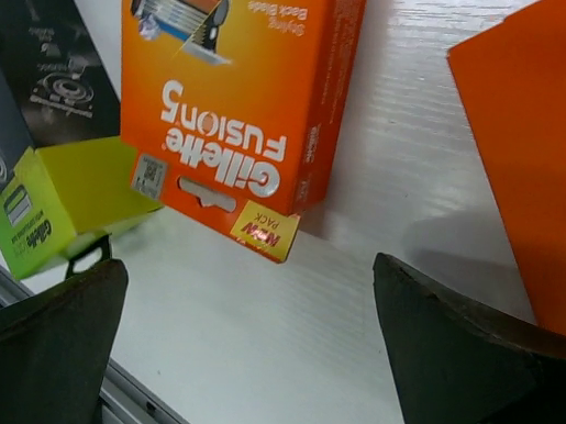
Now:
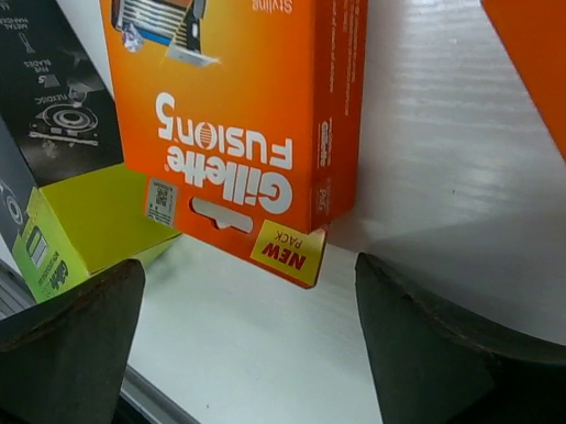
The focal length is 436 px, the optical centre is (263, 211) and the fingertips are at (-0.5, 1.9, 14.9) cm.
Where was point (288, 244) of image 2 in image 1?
[265, 225]
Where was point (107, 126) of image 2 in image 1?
[101, 101]
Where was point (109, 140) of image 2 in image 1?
[102, 113]
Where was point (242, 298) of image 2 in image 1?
[211, 271]
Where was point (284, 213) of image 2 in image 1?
[269, 197]
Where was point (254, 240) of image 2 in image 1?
[235, 218]
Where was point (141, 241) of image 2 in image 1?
[125, 209]
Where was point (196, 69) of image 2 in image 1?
[208, 66]
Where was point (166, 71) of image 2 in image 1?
[178, 63]
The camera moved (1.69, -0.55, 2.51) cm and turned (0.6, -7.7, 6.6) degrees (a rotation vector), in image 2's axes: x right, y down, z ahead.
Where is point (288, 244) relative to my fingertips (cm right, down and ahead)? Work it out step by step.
Same point in image 1: (265, 225)
Lens distortion: small
With the camera's turn undone = (265, 225) rotated by (-0.6, 7.7, -6.6) degrees = (326, 226)
Parallax in x = 326 − 288 = 38 px
Pixels from centre = 326 − 263 = 63 px
Depth = (focal length × move right − pixels from centre × move ahead) ÷ parallax = (436 × 1.69 − 63 × 2.51) ÷ 38 = (736.84 − 158.13) ÷ 38 = 578.71 ÷ 38 = 15.2 cm
Right of the camera = (x − centre x) × depth ÷ focal length = (288 − 263) × 15.2 ÷ 436 = 0.9 cm
Down from the camera = (y − centre y) × depth ÷ focal length = (244 − 211) × 15.2 ÷ 436 = 1.2 cm
Offset = (right, down, depth) − fingertips = (0.9, 1.2, 15.2) − (-0.5, 1.9, 14.9) = (1.4, -0.7, 0.3) cm
Between the fingers? maybe
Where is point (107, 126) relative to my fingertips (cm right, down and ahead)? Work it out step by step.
Same point in image 1: (101, 101)
Lens distortion: small
With the camera's turn undone = (101, 101) rotated by (-0.6, 7.7, -6.6) degrees = (154, 125)
Parallax in x = 154 − 107 = 47 px
Pixels from centre = 154 − 263 = -109 px
Depth = (focal length × move right − pixels from centre × move ahead) ÷ parallax = (436 × 1.69 − (-109) × 2.51) ÷ 47 = (736.84 − (-273.59)) ÷ 47 = 1010.43 ÷ 47 = 21.5 cm
Right of the camera = (x − centre x) × depth ÷ focal length = (107 − 263) × 21.5 ÷ 436 = -7.7 cm
Down from the camera = (y − centre y) × depth ÷ focal length = (126 − 211) × 21.5 ÷ 436 = -4.2 cm
Offset = (right, down, depth) − fingertips = (-7.7, -4.2, 21.5) − (-0.5, 1.9, 14.9) = (-7.2, -6.1, 6.6) cm
Between the fingers? no
